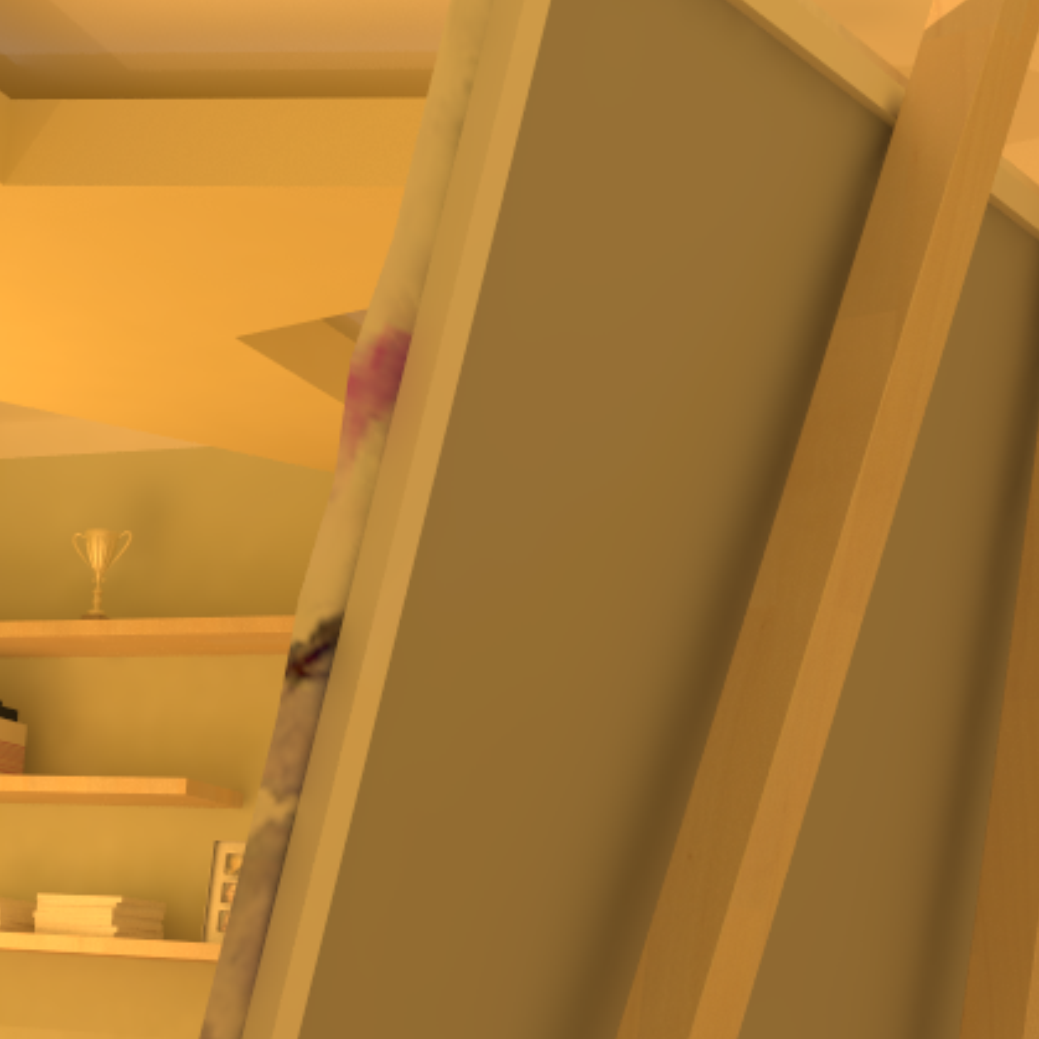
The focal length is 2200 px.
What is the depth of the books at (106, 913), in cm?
561.0
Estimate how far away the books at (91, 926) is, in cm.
560.6
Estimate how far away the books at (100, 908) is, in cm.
563.4
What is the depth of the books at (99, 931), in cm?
561.3
